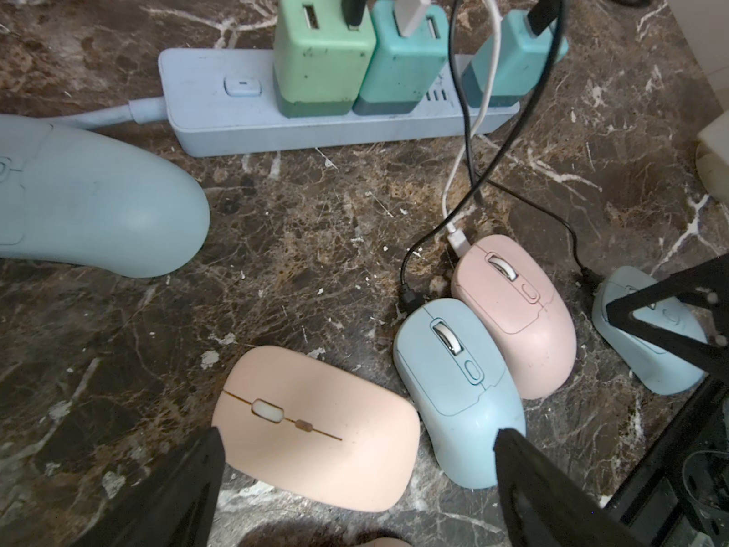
Query: How far is point (399, 437) from where the picture was taken (mm)? Return JSON.
Result: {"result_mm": 163}
Query: How far is point (479, 74) beyond point (77, 474) as seen from the camera (mm)? Return JSON.
Result: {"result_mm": 63}
Query: What is the depth value of point (160, 441) (mm)? Return JSON.
Result: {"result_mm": 145}
Query: Less than 90 mm from the camera: is that where point (205, 212) is? Return JSON.
Result: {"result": false}
